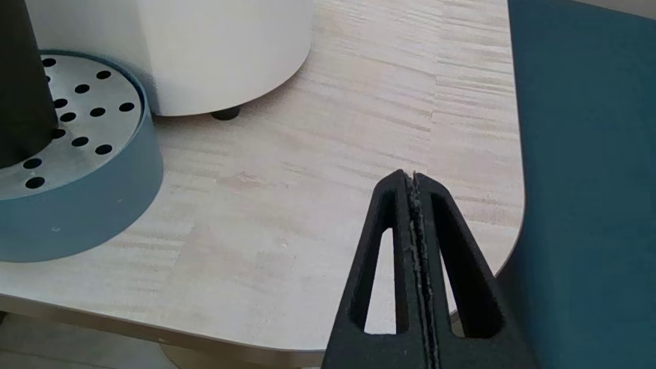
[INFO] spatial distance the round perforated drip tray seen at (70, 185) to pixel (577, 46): 109.7 cm
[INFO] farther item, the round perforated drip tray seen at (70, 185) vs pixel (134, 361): Pixel (134, 361)
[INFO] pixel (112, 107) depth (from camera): 27.9 cm
